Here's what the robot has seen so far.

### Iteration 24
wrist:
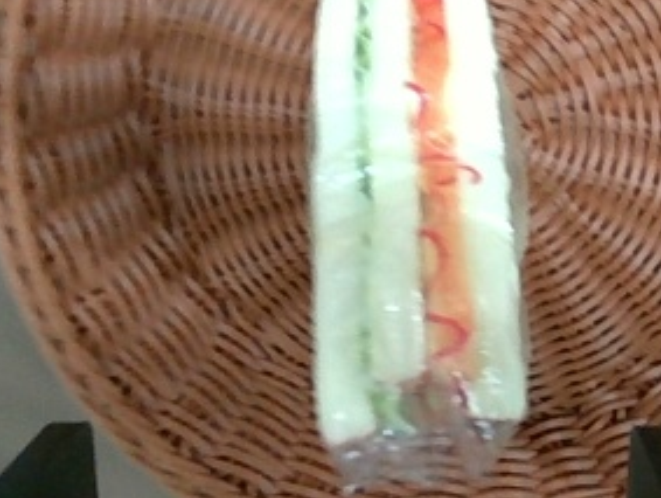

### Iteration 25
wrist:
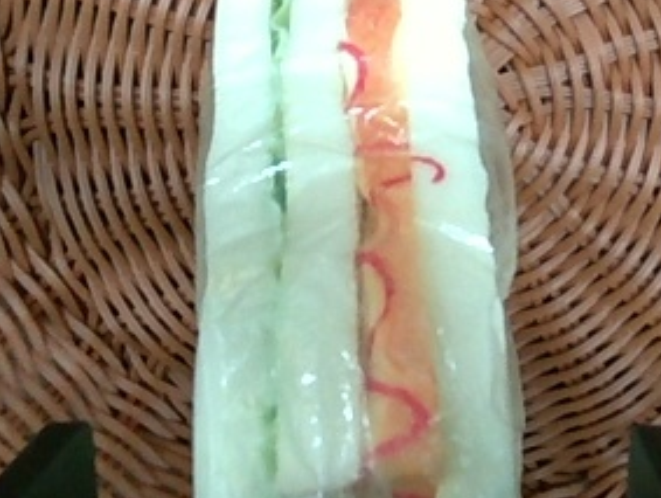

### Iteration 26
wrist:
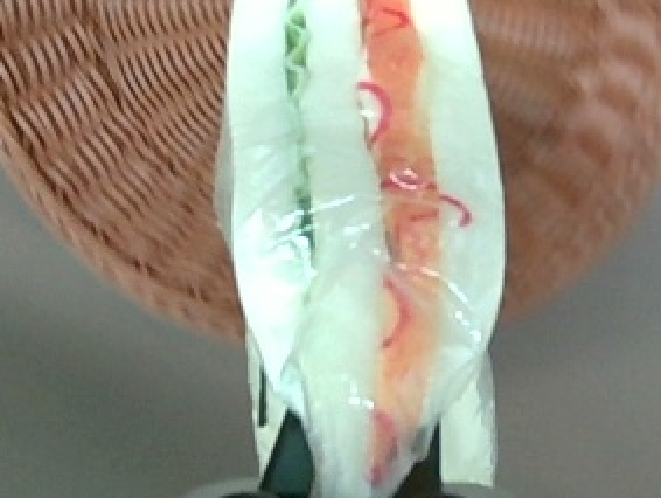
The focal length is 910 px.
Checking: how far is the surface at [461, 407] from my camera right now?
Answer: I'd say 151 millimeters.
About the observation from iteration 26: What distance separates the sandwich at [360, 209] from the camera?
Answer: Somewhere near 161 millimeters.
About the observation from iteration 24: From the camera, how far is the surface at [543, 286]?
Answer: 308 millimeters.
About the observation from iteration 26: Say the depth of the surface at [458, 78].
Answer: I'd say 171 millimeters.
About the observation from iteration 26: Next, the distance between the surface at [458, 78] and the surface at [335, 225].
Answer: My estimate is 39 millimeters.
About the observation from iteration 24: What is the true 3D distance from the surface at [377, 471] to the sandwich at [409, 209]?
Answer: It's about 60 millimeters.
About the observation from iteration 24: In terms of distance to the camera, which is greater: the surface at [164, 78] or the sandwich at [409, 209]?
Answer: The surface at [164, 78], I'd say.
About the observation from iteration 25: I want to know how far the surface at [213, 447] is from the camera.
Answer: I'd estimate 138 millimeters.
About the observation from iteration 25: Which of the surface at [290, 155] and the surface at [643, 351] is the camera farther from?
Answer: Looks like the surface at [643, 351].
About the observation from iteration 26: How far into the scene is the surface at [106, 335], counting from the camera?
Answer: Close to 462 millimeters.
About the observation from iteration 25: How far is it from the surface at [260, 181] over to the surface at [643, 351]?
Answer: Just about 134 millimeters.
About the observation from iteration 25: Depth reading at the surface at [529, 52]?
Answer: Looks like 222 millimeters.
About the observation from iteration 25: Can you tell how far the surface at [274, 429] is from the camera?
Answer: Depth: 136 millimeters.
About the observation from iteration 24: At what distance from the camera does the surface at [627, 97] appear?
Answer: I'd say 283 millimeters.
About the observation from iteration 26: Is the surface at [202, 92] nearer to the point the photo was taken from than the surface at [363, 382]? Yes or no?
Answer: no
